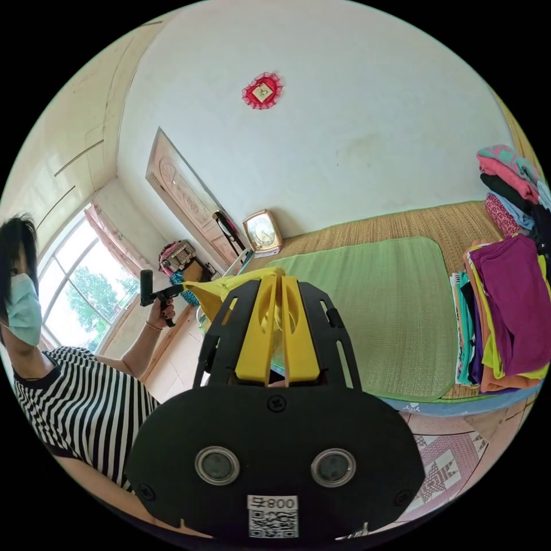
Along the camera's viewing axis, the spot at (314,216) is 1004 mm out.
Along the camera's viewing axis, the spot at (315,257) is 873 mm out.
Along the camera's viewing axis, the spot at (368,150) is 555 mm out.
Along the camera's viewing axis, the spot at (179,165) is 1146 mm out.
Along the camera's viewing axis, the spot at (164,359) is 2232 mm out.
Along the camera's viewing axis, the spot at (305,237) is 1111 mm out.
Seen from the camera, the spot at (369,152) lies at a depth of 563 mm.
